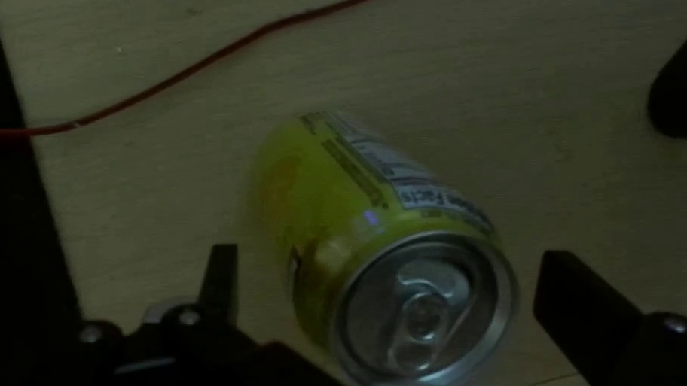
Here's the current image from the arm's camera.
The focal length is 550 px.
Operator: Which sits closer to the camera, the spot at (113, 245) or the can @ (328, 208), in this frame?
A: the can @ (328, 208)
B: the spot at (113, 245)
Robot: A
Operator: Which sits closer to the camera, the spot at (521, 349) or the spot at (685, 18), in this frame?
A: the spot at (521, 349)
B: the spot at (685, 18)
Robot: B
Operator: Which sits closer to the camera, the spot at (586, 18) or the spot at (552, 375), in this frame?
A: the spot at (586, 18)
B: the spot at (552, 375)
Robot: A
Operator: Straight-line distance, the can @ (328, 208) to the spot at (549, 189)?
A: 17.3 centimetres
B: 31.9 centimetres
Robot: A
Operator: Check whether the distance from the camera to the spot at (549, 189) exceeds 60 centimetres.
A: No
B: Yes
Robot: A
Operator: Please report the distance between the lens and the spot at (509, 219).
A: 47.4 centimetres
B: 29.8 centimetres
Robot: B
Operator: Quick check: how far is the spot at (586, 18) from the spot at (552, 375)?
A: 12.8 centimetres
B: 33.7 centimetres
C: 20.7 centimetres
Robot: C
